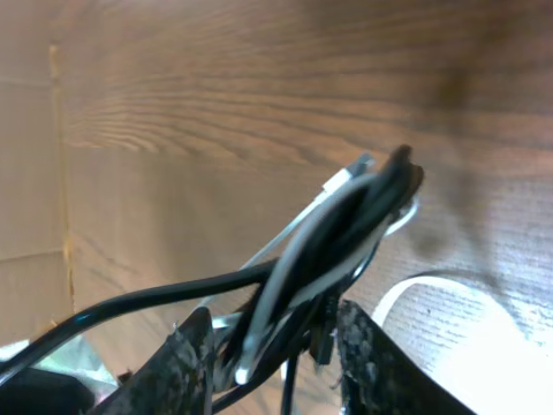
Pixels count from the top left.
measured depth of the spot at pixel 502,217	0.19 meters
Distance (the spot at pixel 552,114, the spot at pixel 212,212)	0.29 meters
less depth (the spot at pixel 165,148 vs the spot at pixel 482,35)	the spot at pixel 482,35
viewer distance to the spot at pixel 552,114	0.17 meters
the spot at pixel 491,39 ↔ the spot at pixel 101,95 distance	0.58 meters
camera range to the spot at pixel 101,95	0.60 meters
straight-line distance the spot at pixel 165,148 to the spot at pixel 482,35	0.35 meters
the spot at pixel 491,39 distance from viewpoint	0.18 meters
